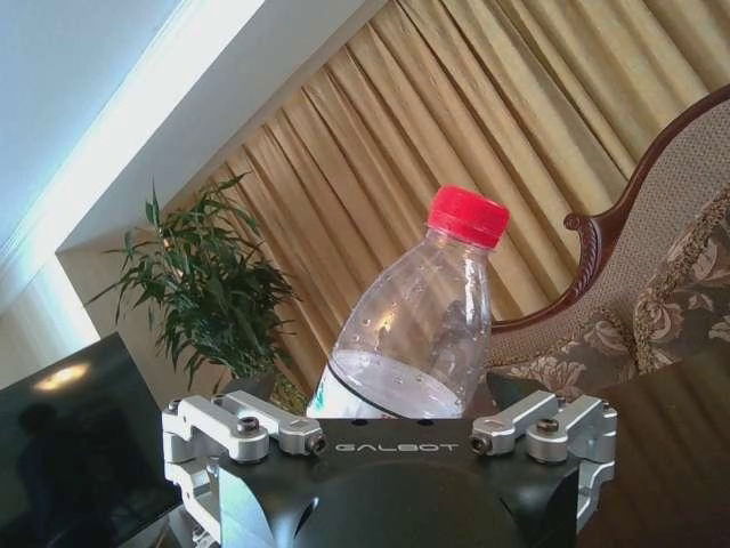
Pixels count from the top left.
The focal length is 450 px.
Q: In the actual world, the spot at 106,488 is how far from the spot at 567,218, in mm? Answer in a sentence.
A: The spot at 106,488 and the spot at 567,218 sit about 2344 mm from each other.
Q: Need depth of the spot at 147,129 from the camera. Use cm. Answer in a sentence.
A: The camera is separated from the spot at 147,129 by 205.3 cm.
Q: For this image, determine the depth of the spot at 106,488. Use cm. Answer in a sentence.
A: Along the camera's viewing axis, the spot at 106,488 is 208.3 cm out.
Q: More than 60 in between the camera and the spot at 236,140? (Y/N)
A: Y
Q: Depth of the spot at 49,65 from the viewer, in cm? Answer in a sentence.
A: The spot at 49,65 appears at a camera distance of 172.1 cm.
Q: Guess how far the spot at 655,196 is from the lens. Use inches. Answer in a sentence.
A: In camera coordinates, the spot at 655,196 has a depth of 57.5 in.
